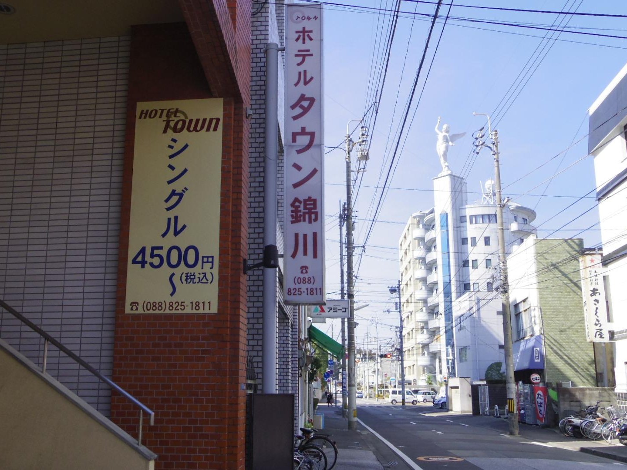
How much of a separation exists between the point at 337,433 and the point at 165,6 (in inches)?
778

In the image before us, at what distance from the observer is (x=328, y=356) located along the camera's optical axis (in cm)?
4567

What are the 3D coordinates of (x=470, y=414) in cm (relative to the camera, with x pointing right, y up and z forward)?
(1044, -1200, 4264)

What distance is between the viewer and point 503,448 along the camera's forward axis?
18.6 m

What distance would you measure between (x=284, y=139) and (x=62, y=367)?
14.7ft

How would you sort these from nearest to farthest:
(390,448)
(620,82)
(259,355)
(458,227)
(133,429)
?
(133,429), (259,355), (390,448), (620,82), (458,227)

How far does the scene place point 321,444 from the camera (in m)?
18.0

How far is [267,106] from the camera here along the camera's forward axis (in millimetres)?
8566

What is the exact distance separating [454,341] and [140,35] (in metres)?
62.3

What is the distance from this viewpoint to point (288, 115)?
9.52m

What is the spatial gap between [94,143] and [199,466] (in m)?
4.39

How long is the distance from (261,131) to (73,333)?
4073mm

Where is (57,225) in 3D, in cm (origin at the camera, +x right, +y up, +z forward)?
(-336, 13, 814)

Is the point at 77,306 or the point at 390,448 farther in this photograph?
the point at 390,448

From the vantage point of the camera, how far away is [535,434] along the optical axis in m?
24.8

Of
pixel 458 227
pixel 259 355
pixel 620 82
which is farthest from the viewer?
pixel 458 227

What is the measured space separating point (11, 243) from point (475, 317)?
5943cm

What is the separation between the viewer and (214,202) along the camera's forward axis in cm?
791

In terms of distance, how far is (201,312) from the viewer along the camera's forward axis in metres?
7.59

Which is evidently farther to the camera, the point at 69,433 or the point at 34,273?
the point at 34,273

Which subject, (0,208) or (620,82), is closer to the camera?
(0,208)

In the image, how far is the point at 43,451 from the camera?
625cm

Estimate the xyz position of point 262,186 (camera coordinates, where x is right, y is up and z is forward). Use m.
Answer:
(-0.78, 0.75, 9.68)
